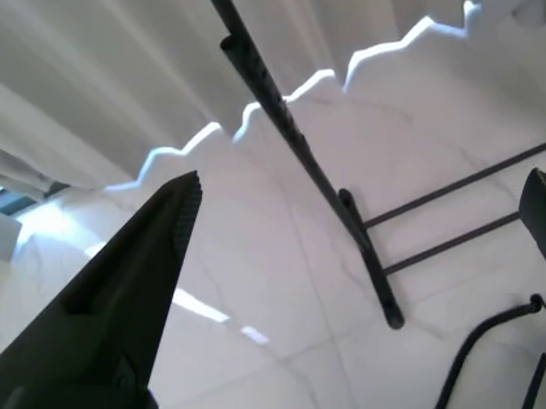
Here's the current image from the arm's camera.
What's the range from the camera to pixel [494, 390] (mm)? Around 845 mm.
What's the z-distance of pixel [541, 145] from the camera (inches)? The camera is 40.6 in from pixel [541, 145].
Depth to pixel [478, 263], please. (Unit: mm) About 968 mm from the camera.
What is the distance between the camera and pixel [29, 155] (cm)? I'd say 142.8 cm.
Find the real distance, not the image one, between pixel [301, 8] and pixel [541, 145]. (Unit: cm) Around 75.3 cm.
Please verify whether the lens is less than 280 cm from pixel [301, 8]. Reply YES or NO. YES
